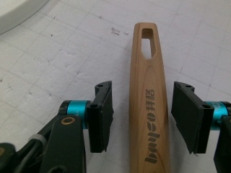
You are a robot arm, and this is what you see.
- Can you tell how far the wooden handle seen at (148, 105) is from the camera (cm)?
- 8.5 cm.
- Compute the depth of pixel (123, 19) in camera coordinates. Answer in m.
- 0.138 m.
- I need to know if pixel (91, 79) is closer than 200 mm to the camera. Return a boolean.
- True
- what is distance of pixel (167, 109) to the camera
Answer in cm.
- 8.8 cm.
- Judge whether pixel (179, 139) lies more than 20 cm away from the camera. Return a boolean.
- False
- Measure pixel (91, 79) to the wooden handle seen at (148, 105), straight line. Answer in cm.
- 5.1 cm.
